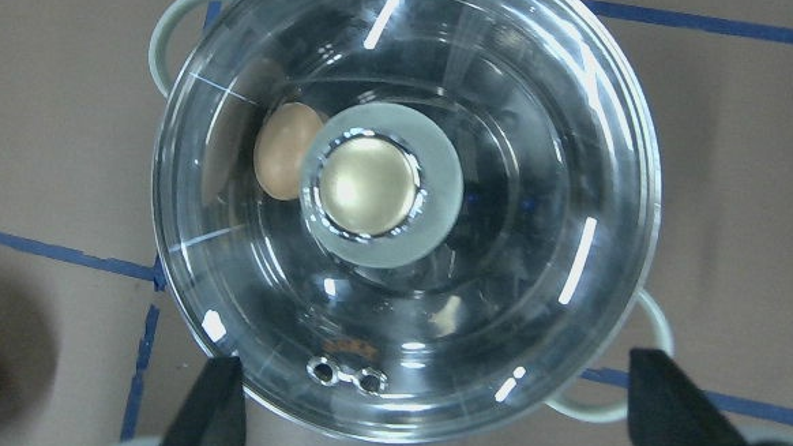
- Should you shift left or right to be lined up with the egg near (x=292, y=127)?
- left
- How far does the TCP still need to travel forward to reach the level of the egg near (x=292, y=127)?
- 0.219m
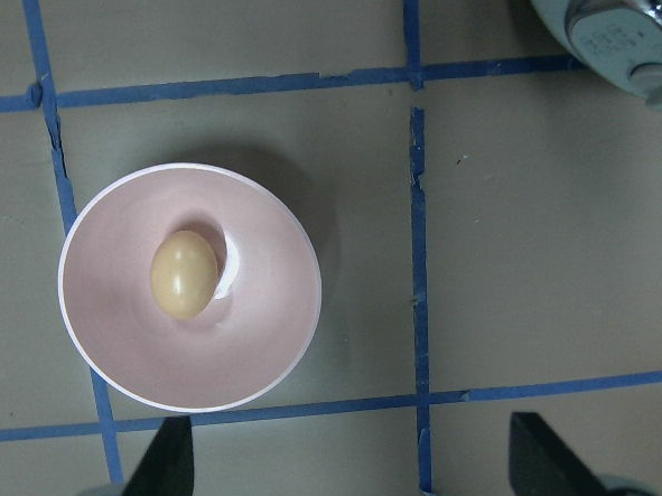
- Should you shift left or right to be lined up with the egg?
- left
- How far does the TCP still need to travel forward to reach the level of the egg?
- 0.166m
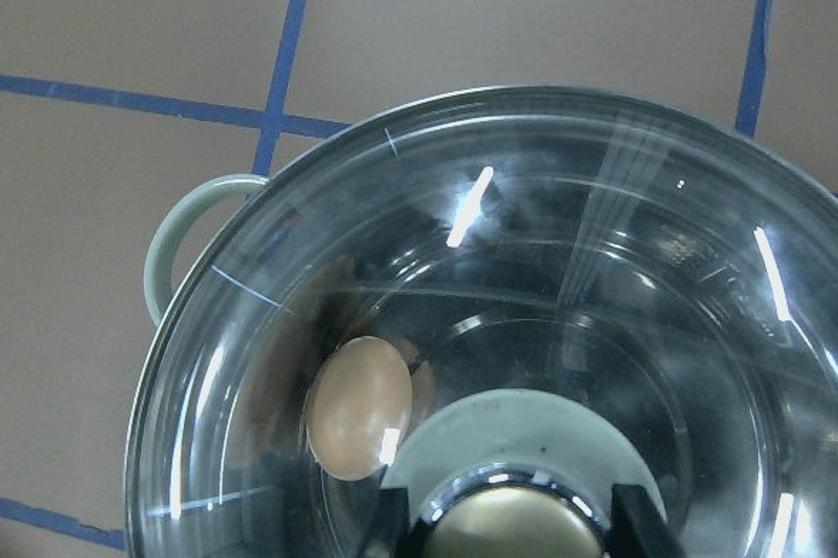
- Should you shift left or right to be lined up with the egg near (x=359, y=397)?
- left
- How far does the TCP still need to travel forward to reach the level of the egg near (x=359, y=397)?
- 0.105m
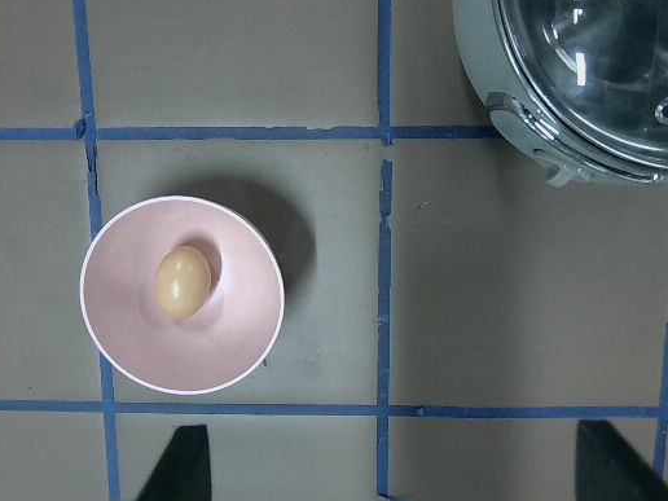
- Should you shift left or right to be lined up with the egg?
- left
- How far does the TCP still need to travel forward to reach the level of the egg?
- 0.302m
